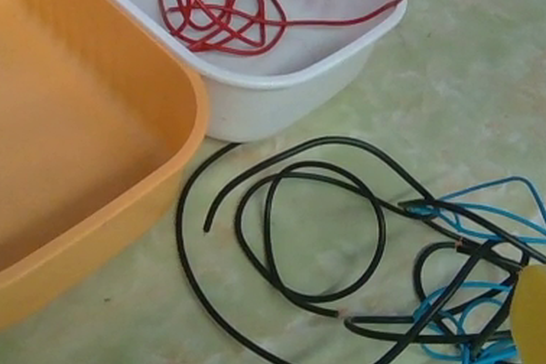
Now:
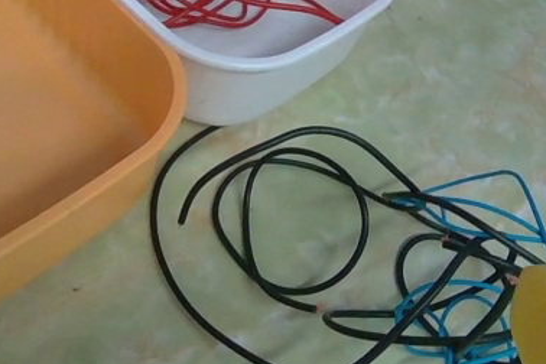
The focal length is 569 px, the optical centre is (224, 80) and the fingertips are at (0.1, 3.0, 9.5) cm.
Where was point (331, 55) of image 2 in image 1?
[345, 72]
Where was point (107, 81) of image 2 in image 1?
[132, 103]
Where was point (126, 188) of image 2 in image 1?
[152, 203]
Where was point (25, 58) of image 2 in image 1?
[53, 83]
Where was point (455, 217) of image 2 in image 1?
[469, 222]
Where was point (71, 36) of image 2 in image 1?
[96, 62]
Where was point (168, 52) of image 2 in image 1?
[190, 74]
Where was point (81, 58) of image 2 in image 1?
[106, 82]
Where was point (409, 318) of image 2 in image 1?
[426, 319]
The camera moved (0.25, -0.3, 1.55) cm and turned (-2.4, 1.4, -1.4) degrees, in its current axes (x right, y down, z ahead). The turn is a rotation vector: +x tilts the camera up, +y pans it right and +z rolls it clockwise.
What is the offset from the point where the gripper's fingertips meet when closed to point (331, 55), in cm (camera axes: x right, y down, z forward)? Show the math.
In image 1: (345, 72)
Lens distortion: small
Corrected for the turn = (345, 72) rotated by (2.4, -1.4, 1.4) degrees = (331, 51)
Shift in y = 51 - 55 = -4 px, too small to triangulate
Estimated depth ~ 31.3 cm
Right of the camera = (x - centre x) * depth / focal length = (331 - 224) * 31.3 / 569 = 5.9 cm
Down from the camera = (y - centre y) * depth / focal length = (55 - 80) * 31.3 / 569 = -1.4 cm
Offset = (right, down, depth) - fingertips = (5.9, -1.4, 31.3) - (0.1, 3.0, 9.5) = (5.8, -4.4, 21.8) cm
Between the fingers? no
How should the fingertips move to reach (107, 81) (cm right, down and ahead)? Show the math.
In image 1: (132, 103)
Lens distortion: small, but the parallax is too slight for a reliable depth
Estimated depth ~ 30.5 cm
Right of the camera = (x - centre x) * depth / focal length = (107 - 224) * 30.5 / 569 = -6.3 cm
Down from the camera = (y - centre y) * depth / focal length = (81 - 80) * 30.5 / 569 = 0.1 cm
Offset = (right, down, depth) - fingertips = (-6.3, 0.1, 30.5) - (0.1, 3.0, 9.5) = (-6.4, -2.9, 21.0) cm
Between the fingers? no
